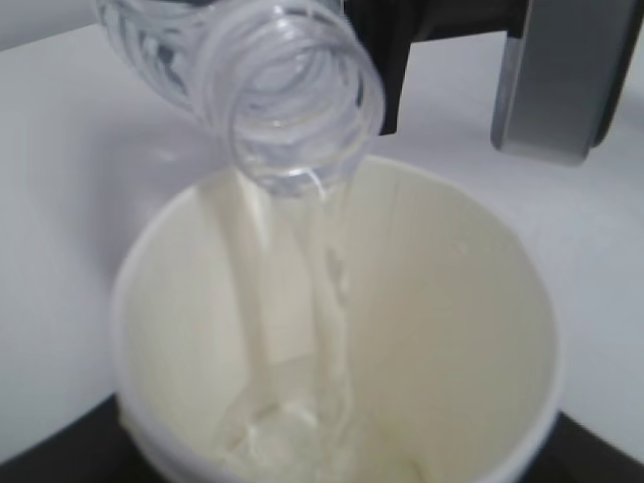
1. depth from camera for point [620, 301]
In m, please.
approximately 0.237 meters
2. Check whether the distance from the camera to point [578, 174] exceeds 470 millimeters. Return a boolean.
false
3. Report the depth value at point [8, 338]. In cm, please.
approximately 20.4 centimeters
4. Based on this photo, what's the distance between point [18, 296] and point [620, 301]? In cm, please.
approximately 27.0 centimeters
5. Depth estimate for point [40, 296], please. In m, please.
approximately 0.219 meters
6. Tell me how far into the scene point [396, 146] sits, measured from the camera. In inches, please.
approximately 12.3 inches
